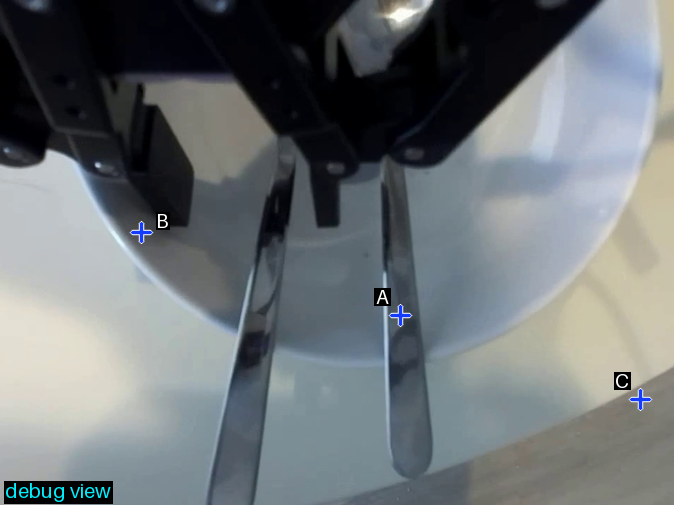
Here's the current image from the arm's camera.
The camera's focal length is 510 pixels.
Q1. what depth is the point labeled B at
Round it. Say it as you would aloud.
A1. fifteen centimetres

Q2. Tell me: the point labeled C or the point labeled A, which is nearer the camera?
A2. the point labeled A

